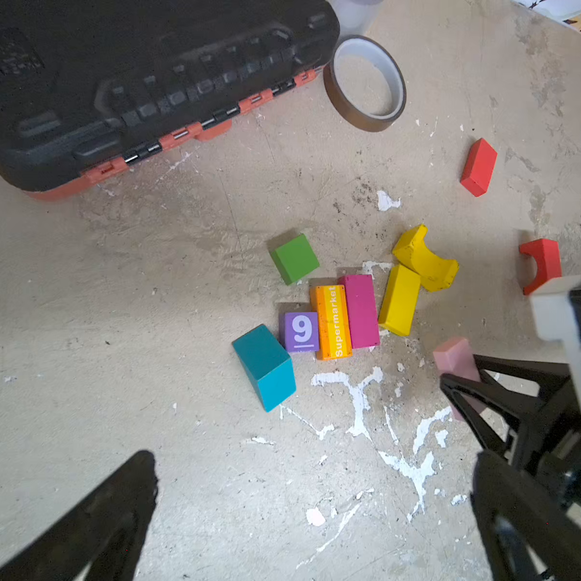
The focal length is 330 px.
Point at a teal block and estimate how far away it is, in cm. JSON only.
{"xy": [263, 356], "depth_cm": 24.3}
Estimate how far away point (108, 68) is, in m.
0.193
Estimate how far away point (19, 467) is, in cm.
19.3
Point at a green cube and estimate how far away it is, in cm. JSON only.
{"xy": [295, 259], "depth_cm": 27.0}
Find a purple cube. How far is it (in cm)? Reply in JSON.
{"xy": [298, 325], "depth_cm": 26.2}
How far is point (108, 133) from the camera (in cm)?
19.2
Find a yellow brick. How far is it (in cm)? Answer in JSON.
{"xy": [328, 297], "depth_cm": 27.7}
